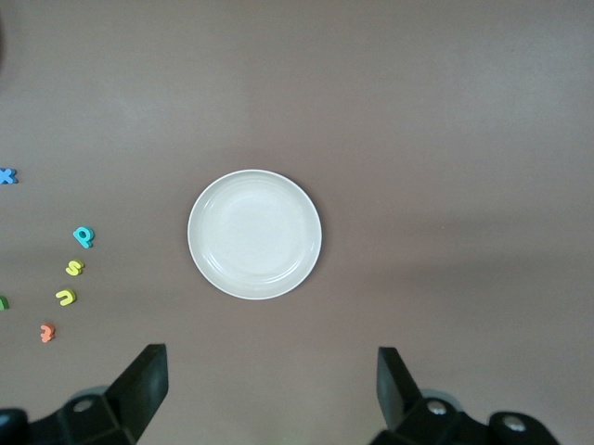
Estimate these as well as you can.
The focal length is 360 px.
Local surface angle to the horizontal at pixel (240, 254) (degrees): 2°
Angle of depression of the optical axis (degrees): 78°
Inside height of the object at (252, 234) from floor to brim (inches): 0.6 in
